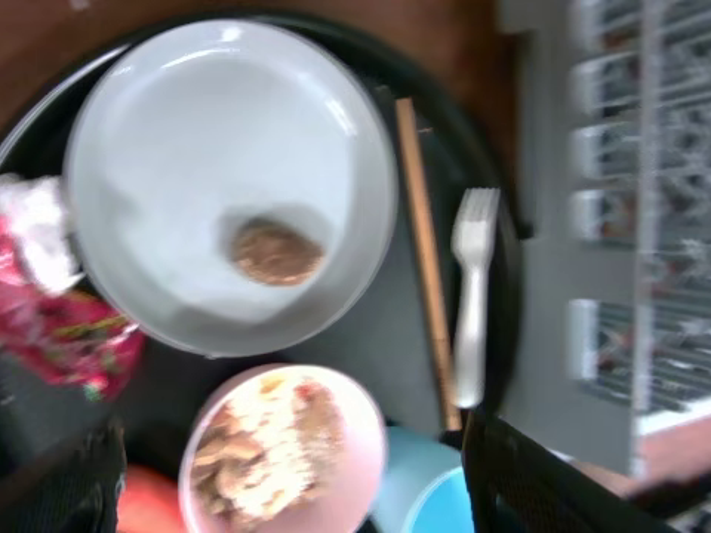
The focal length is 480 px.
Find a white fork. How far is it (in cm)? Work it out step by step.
Position in the image: (471, 234)
Endpoints: (461, 407), (477, 189)
Span in the image = sqrt((477 - 461)^2 + (407 - 189)^2) = 219 px
Real span ≈ 16.0 cm
Distance = focal length * real span / span in the image = 480 * 16.0 / 219 = 35.1 cm
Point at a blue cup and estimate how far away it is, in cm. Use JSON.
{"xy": [412, 480], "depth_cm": 27.0}
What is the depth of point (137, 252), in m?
0.27
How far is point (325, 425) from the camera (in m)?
0.30
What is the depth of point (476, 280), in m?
0.34
